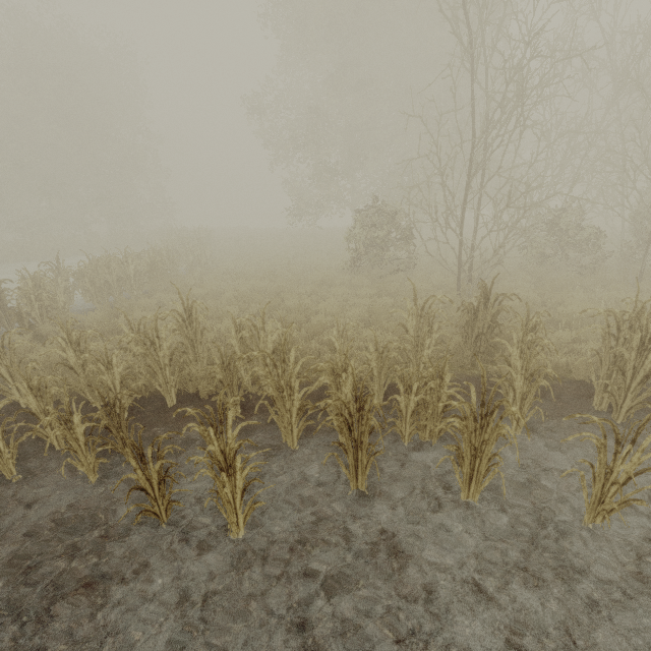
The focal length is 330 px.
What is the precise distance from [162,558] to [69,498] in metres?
1.78

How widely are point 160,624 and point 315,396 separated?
369 centimetres

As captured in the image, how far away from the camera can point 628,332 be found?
15.9 feet

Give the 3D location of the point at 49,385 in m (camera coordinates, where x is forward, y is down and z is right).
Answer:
(6.15, 1.12, -5.22)

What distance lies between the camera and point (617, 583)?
3.12m

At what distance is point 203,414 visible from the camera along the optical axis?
361 centimetres

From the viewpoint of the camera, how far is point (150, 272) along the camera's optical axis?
41.4ft

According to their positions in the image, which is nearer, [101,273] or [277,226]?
[101,273]

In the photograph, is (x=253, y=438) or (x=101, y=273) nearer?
(x=253, y=438)

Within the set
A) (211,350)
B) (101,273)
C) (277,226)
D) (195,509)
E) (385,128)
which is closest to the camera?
(195,509)

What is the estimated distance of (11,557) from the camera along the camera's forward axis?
141 inches

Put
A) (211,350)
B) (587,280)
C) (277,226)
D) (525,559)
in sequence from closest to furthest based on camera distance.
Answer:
(525,559) → (211,350) → (587,280) → (277,226)

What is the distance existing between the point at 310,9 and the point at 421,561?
27.8 metres

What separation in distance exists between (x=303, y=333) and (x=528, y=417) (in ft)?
16.2

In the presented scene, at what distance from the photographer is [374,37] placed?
20.9 m

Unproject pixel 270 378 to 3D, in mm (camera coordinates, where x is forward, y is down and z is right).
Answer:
(4543, 745, -774)

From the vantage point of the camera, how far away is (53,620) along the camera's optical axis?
3.03 metres

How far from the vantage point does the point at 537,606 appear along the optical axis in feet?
9.75

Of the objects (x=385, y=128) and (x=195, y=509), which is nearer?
(x=195, y=509)

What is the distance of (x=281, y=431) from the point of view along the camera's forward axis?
4.93 m

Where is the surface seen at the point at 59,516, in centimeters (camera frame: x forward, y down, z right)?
(403, 236, -329)

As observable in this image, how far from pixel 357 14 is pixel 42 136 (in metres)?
25.9

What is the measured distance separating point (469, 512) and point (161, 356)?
509 centimetres
